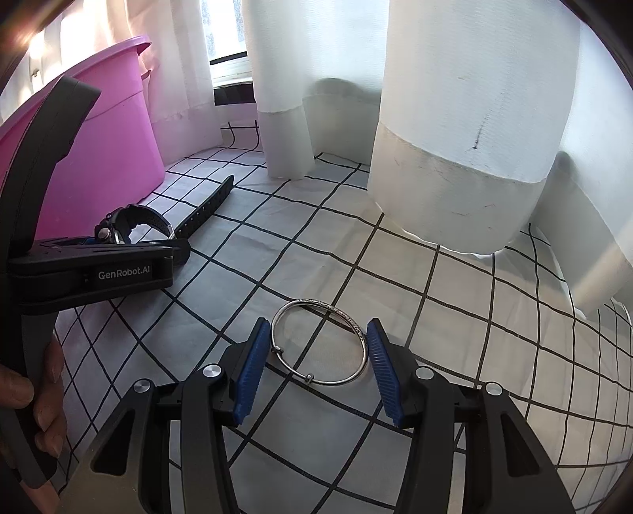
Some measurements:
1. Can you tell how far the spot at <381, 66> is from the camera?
14.5 centimetres.
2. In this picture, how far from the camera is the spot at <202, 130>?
26.5 centimetres.
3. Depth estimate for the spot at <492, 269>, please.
14.7 centimetres.
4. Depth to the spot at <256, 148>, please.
27.7 centimetres.
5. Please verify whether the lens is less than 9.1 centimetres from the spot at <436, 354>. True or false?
False.
